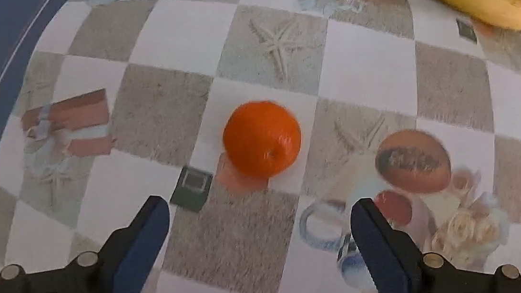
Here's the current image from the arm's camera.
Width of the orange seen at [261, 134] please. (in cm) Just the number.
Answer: 3.9
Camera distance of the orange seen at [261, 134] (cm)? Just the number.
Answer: 13.8
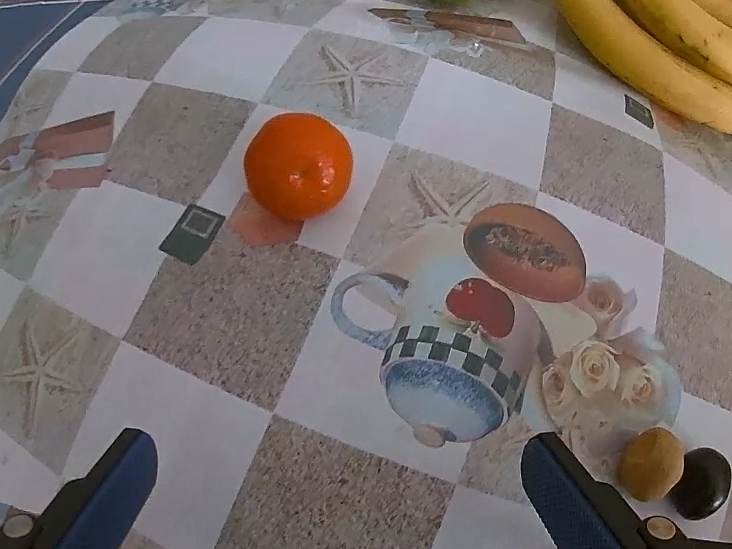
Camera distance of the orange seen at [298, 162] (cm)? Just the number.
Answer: 14.5
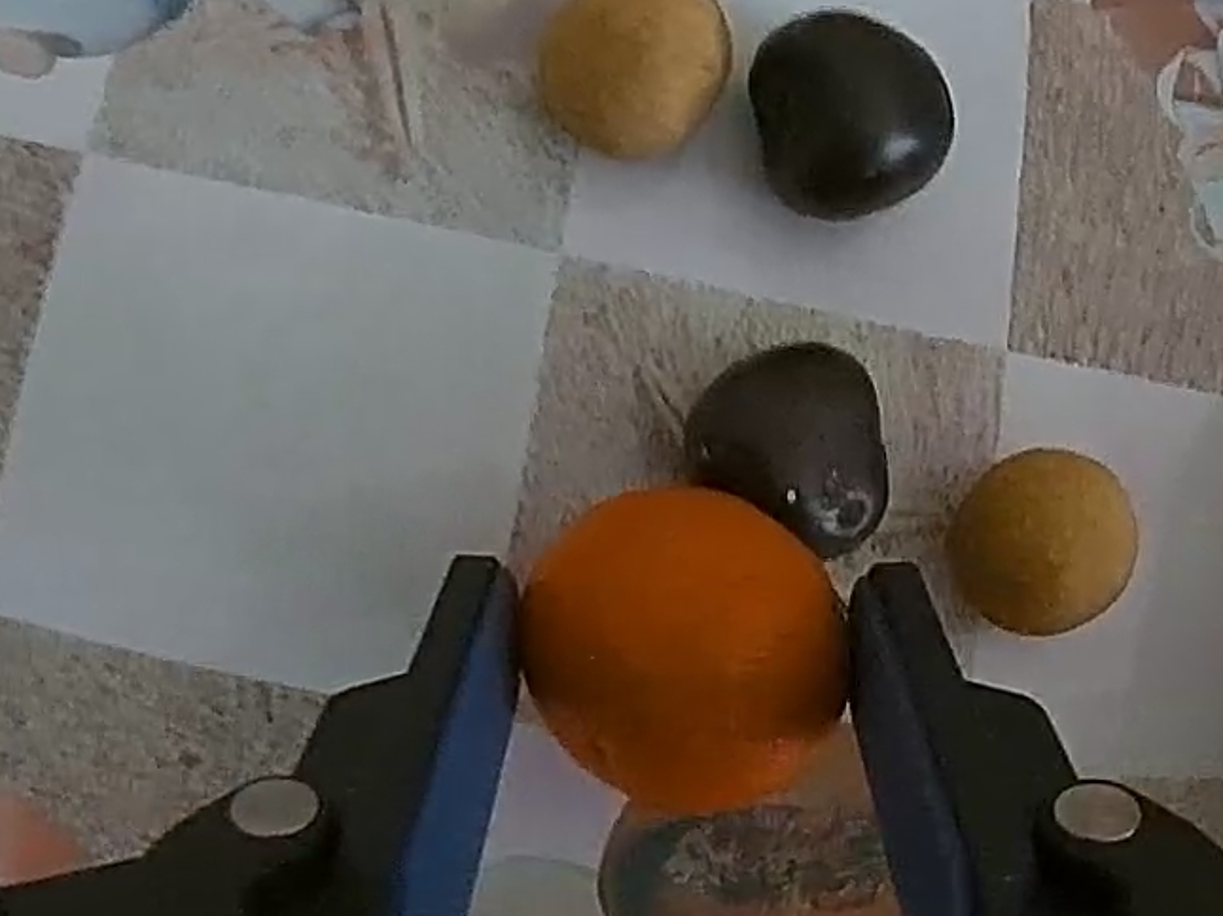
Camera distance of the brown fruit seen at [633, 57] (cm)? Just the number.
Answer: 14.3
